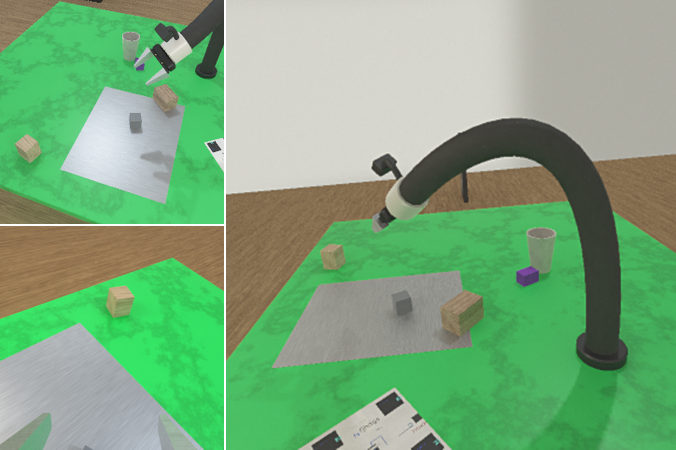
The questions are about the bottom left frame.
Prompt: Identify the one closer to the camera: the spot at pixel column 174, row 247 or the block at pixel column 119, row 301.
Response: the block at pixel column 119, row 301

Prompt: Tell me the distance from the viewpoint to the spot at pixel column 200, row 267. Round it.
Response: about 230cm

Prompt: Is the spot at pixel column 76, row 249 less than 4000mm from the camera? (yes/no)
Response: yes

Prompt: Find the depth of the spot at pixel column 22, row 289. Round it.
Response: about 152cm

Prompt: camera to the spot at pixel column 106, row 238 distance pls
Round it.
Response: about 233cm

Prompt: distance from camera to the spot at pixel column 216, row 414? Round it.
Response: about 37cm

